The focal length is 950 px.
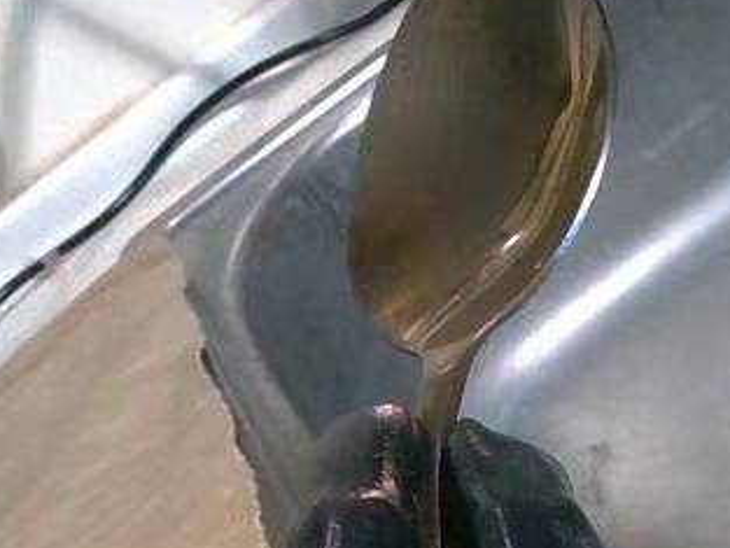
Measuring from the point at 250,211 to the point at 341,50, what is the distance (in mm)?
134

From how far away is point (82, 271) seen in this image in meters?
0.477

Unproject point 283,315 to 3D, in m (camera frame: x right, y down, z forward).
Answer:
(-0.034, 0.018, 0.390)

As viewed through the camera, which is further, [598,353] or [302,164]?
[598,353]

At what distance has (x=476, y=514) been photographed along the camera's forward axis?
7.7 cm

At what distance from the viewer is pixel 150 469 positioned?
28.7 cm

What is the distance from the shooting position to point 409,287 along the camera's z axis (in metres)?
0.125

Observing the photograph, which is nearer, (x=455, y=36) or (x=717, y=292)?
(x=455, y=36)

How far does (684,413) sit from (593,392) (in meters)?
0.051

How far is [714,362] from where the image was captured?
0.461m

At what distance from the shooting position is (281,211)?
1.391 feet

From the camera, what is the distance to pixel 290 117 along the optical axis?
1.547 feet

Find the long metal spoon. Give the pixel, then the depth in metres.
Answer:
[488, 131], 0.122 metres

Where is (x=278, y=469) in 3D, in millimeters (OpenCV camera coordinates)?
(-24, 54, 258)

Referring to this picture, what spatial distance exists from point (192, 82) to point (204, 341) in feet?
0.757

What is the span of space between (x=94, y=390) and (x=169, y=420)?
2.34 inches

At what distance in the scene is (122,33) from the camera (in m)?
0.507

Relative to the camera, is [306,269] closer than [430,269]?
No
